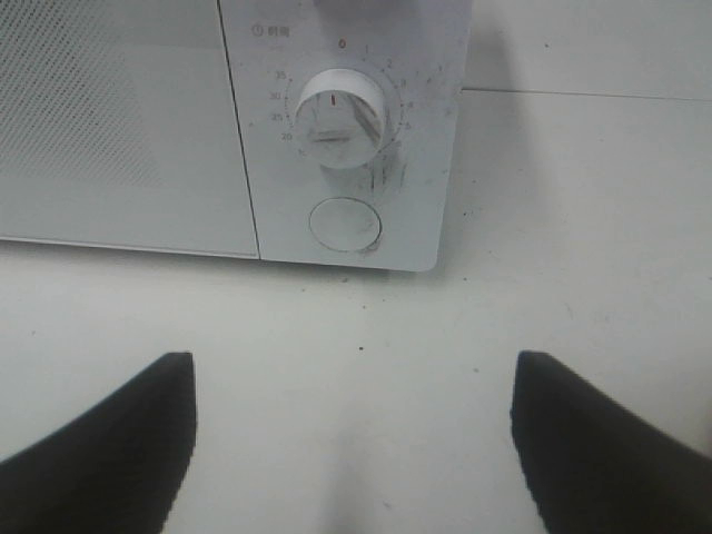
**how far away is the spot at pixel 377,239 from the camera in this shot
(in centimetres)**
Estimated at 27.8 centimetres.

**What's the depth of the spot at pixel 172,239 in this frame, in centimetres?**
Estimated at 29.4 centimetres.

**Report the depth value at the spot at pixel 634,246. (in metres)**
Estimated at 0.332 metres.

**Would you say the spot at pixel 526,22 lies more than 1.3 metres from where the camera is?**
no

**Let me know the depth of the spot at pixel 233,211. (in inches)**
10.9 inches, roughly.

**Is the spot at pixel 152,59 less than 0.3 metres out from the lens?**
yes

